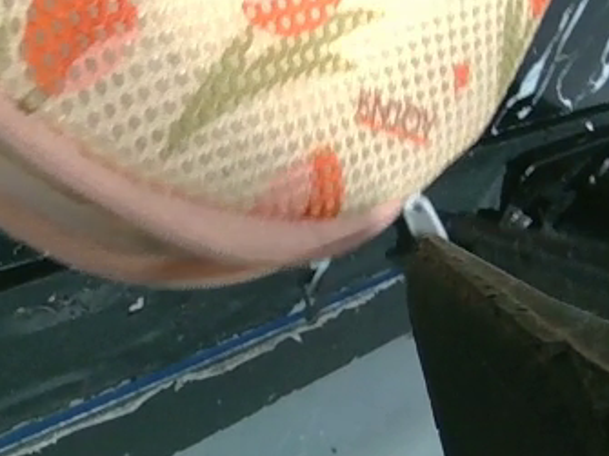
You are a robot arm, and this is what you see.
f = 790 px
What distance is the spot at pixel (595,208) from the camera at?
=> It's 45.0 cm away.
What distance is the spot at pixel (473,113) from the camera at?
=> It's 16.4 cm away.
What distance is the spot at pixel (369,26) from the camera at?
=> It's 13.5 cm away.
What distance is the spot at pixel (155,295) from the camera at?
=> It's 24.4 cm away.
What distance is the spot at pixel (40,133) from the camera at?
=> It's 9.6 cm away.
What distance is the spot at pixel (369,375) from the camera at?
=> It's 43.3 cm away.
Estimate how far from the lens the spot at pixel (89,135) is.
=> Estimated at 10.1 cm.
